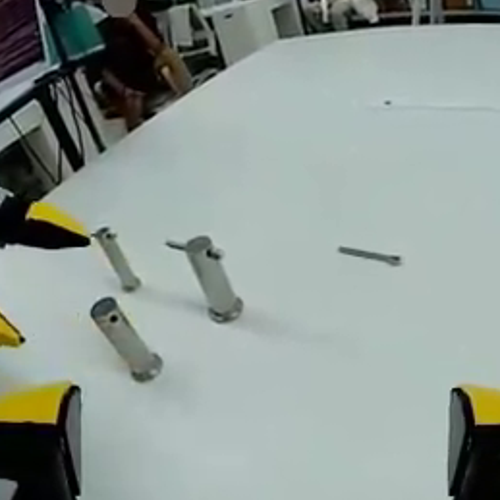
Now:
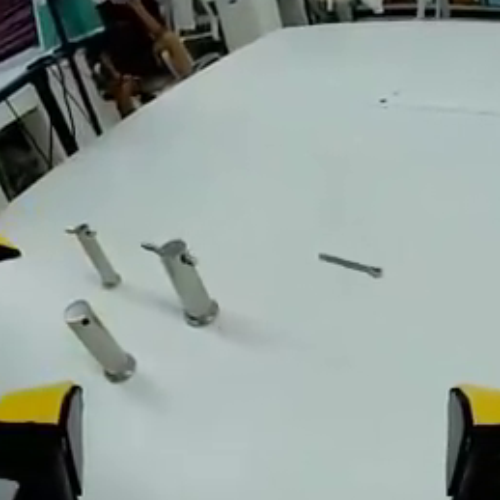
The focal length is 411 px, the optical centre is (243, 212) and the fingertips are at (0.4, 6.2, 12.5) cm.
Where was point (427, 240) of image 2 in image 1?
[438, 231]
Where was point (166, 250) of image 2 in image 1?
[192, 246]
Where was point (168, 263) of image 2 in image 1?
[194, 259]
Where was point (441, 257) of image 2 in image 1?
[452, 247]
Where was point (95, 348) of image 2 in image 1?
[122, 347]
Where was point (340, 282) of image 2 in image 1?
[359, 274]
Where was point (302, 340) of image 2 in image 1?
[326, 330]
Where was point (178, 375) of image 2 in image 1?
[203, 372]
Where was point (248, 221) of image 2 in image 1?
[265, 219]
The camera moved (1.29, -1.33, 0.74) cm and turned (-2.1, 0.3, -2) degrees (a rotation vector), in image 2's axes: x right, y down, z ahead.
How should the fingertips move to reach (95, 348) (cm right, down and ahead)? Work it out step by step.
Match in image 1: (122, 347)
Lens distortion: too large to triangulate
Depth by eye ~ 24.3 cm
Right of the camera ~ -9.6 cm
Down from the camera ~ 8.8 cm
Offset = (right, down, depth) - fingertips = (-9.6, 8.8, 24.3) - (0.4, 6.2, 12.5) = (-10.0, 2.6, 11.8) cm
Between the fingers? no
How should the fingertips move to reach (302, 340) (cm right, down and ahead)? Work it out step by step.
Match in image 1: (326, 330)
Lens distortion: small
With the camera's turn undone = (326, 330) rotated by (2.1, -0.3, 2) degrees = (319, 316)
Shift in y = 316 - 340 = -24 px
Pixels from centre = 316 - 212 = 104 px
Depth = (focal length * move down - pixels from centre * move ahead) / shift = (411 * (-1.33) - 104 * 0.74) / (-24) = (-546.63 - 76.96) / (-24) = -623.59 / (-24) = 26.0 cm
Right of the camera ~ 3.9 cm
Down from the camera ~ 8.5 cm
Offset = (right, down, depth) - fingertips = (3.9, 8.5, 26.0) - (0.4, 6.2, 12.5) = (3.5, 2.3, 13.5) cm
Between the fingers? no
